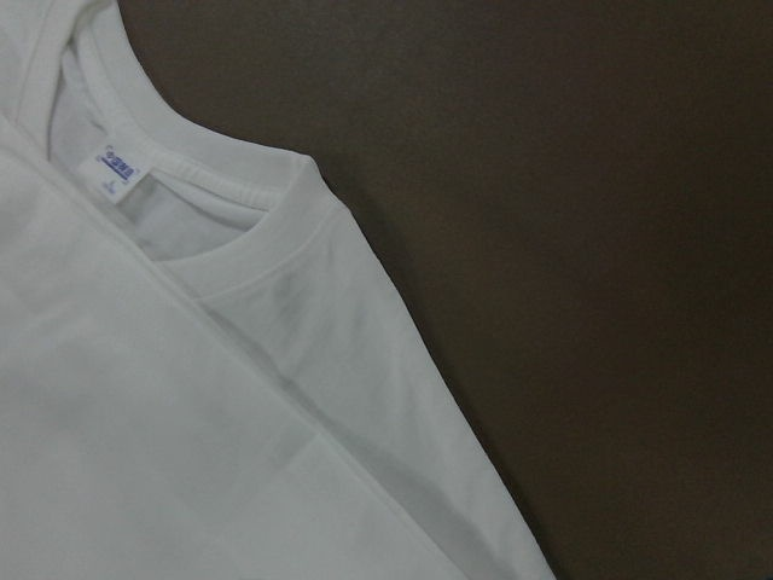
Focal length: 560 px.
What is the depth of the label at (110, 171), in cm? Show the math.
Actual span: about 2.7 cm
Endpoints: (94, 190), (132, 148)
Span in pixels = sqrt((132 - 94)^2 + (190 - 148)^2) = 57 px
Distance = focal length * actual span / span in pixels = 560 * 2.7 / 57 = 26.5 cm
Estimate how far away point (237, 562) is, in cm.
23.5
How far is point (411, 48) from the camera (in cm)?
24.0
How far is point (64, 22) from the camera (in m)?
0.279
